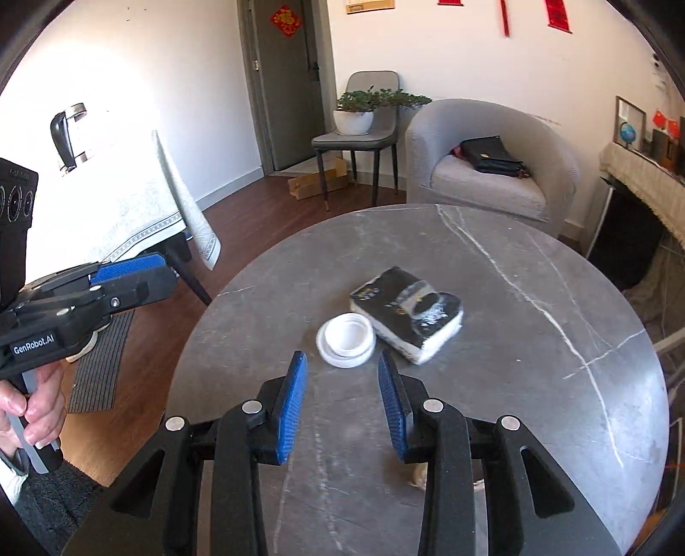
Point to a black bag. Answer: 492,156
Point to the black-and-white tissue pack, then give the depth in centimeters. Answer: 407,319, 17.2 centimetres
